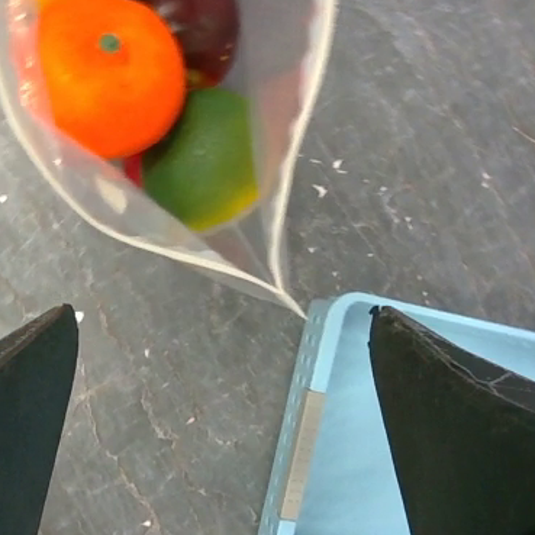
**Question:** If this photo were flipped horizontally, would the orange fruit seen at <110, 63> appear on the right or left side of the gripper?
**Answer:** Right.

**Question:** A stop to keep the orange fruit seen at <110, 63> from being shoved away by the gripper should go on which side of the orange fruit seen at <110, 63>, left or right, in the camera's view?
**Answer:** Left.

